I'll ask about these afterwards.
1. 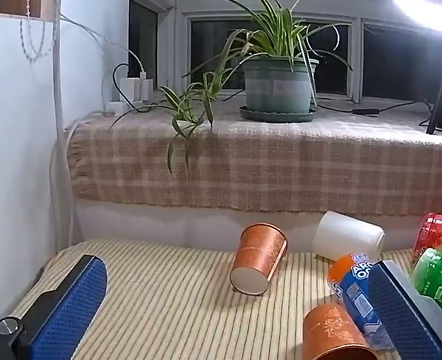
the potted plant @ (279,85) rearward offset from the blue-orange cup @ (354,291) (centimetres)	22
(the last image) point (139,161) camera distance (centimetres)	51
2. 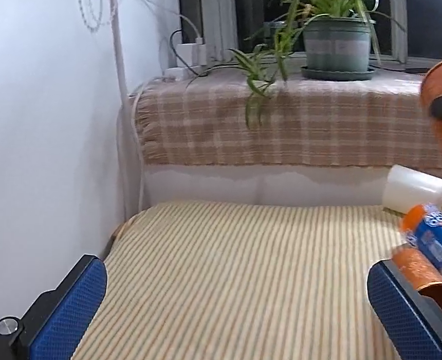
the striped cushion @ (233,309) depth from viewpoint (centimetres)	33
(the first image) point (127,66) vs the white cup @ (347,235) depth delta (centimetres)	27
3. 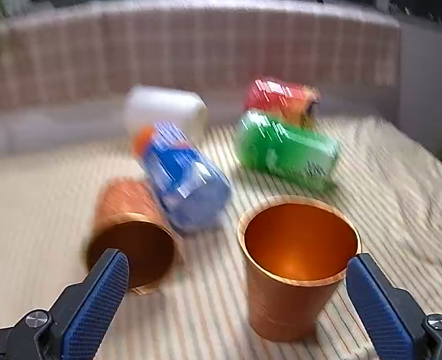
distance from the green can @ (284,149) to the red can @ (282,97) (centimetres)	10
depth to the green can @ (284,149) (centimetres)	35
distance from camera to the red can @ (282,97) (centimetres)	41
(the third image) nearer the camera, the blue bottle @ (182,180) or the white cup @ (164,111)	blue bottle
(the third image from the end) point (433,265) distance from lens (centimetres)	34
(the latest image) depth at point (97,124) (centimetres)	46
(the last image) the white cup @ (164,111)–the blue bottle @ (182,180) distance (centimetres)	16
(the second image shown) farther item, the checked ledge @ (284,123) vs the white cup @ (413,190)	checked ledge
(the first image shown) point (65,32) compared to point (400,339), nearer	point (400,339)
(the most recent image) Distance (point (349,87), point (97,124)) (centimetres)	45
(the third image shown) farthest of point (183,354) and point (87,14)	point (87,14)
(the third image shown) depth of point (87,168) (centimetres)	39
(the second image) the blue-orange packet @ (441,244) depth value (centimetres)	29
